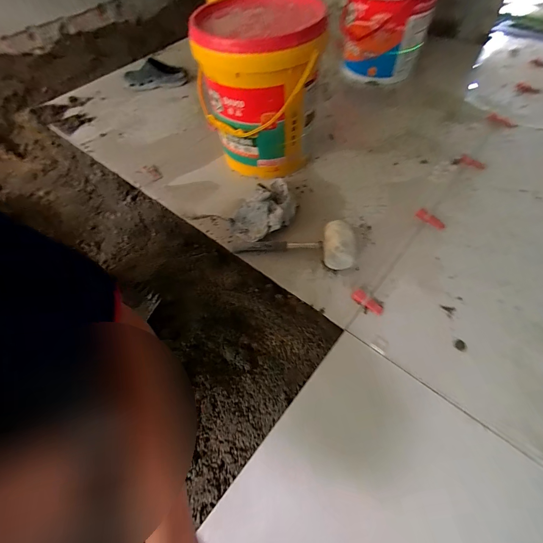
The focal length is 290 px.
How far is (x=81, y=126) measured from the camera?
1019 millimetres

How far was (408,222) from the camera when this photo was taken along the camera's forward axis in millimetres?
734

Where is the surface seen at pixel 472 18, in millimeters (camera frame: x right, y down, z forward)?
(892, -1120, 1278)

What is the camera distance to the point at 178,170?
89.9 centimetres

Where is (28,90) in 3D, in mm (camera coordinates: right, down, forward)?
(-1003, -749, 1191)

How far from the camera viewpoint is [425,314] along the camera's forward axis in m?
0.598

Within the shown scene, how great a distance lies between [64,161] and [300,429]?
115.7 cm

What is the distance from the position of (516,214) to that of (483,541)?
2.286 feet

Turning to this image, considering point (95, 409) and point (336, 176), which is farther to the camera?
point (336, 176)

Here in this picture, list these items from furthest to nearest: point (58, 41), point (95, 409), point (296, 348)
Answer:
point (58, 41), point (296, 348), point (95, 409)

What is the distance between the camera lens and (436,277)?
25.23 inches

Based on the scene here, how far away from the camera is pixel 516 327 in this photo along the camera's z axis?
0.578 metres

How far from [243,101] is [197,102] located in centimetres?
48.9

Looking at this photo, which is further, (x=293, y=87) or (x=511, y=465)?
(x=293, y=87)

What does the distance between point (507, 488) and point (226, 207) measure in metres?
0.772

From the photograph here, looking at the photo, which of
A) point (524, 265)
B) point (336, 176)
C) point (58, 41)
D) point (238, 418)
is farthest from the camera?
point (58, 41)

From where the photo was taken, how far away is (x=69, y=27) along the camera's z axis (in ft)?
4.348

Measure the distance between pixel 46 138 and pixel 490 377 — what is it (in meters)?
1.488

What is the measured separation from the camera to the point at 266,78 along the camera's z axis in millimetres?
625

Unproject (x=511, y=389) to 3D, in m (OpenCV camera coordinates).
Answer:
(0.423, 0.208, 0.510)

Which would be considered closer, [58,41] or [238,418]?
[238,418]

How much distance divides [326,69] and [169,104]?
653 millimetres

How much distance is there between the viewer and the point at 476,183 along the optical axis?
0.784m
